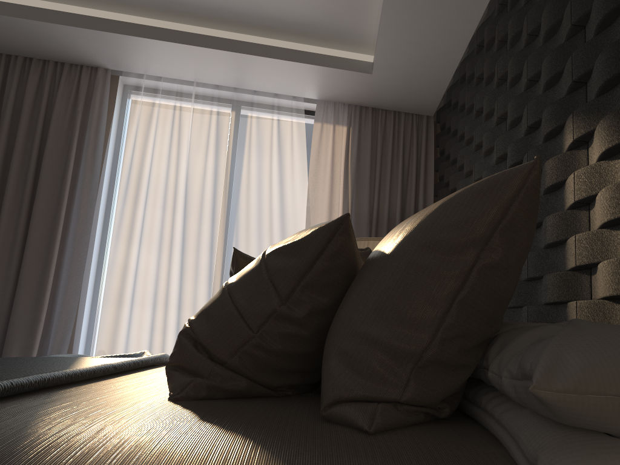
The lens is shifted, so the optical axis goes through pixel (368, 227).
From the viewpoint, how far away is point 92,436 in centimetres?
75

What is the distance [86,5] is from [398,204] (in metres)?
2.46

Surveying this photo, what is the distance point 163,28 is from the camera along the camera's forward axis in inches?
134

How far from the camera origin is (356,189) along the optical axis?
162 inches

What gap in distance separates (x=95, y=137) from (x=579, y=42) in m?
3.25

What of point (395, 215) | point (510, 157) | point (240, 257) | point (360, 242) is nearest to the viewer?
point (240, 257)

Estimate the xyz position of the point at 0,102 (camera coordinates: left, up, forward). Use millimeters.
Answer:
(2523, 855, 3656)

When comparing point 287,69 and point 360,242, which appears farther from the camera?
point 287,69

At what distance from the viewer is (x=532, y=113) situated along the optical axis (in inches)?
81.5

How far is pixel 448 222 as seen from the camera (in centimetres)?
96

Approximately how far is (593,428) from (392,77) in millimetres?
3321

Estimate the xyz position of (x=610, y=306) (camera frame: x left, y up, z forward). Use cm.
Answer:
(-66, -21, 145)

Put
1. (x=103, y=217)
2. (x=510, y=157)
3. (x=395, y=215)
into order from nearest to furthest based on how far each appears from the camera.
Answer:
(x=510, y=157)
(x=103, y=217)
(x=395, y=215)

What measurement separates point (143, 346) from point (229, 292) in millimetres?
2778

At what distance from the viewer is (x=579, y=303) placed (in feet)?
5.13

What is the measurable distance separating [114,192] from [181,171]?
480 millimetres

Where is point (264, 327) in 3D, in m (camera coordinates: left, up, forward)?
(0.22, -0.21, 1.14)

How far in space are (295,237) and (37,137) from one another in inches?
127

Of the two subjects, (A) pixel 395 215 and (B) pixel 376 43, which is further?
(A) pixel 395 215

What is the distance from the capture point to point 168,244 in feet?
12.1

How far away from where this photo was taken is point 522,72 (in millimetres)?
2286

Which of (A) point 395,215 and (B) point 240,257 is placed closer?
(B) point 240,257

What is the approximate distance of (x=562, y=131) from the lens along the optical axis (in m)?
1.84
